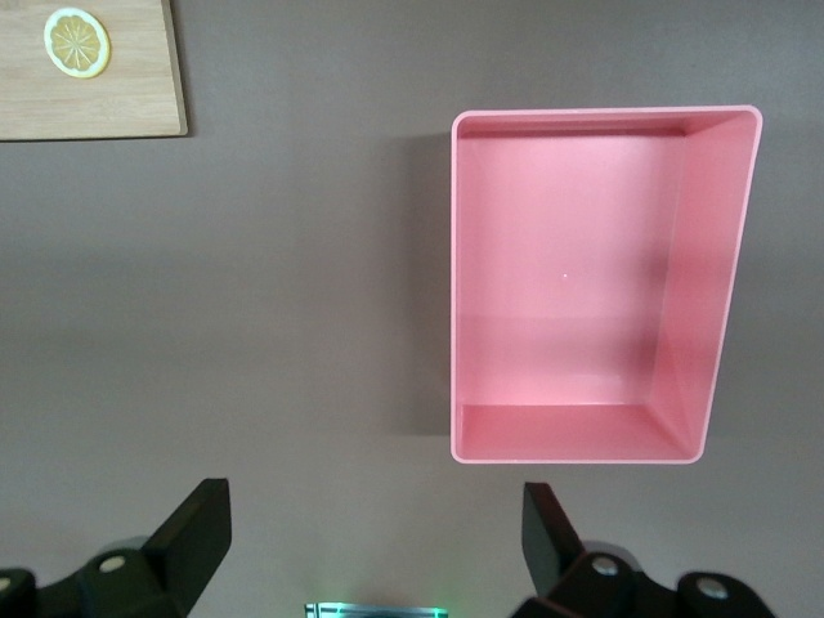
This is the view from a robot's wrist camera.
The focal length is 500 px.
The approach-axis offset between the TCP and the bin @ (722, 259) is 0.272 m.
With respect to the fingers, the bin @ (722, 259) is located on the right.
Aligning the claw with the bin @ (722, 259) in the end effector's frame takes 0.280 m to the right and 0.073 m up.
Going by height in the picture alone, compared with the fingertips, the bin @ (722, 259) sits higher.
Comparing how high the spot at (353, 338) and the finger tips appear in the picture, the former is higher.
